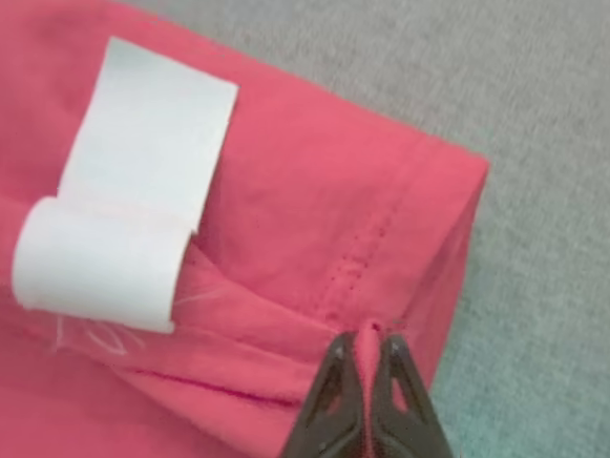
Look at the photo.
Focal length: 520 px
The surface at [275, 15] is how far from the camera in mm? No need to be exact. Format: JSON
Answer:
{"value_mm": 169}
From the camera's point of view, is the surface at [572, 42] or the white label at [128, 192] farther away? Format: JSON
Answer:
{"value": "surface at [572, 42]"}
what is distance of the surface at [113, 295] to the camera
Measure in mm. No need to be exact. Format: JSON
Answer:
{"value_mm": 95}
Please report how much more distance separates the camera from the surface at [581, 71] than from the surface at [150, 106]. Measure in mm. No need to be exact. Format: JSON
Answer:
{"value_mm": 62}
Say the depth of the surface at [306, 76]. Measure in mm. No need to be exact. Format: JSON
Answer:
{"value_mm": 157}
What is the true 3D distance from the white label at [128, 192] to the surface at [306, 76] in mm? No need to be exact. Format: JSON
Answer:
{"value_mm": 71}
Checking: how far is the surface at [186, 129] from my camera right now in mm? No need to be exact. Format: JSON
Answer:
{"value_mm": 115}
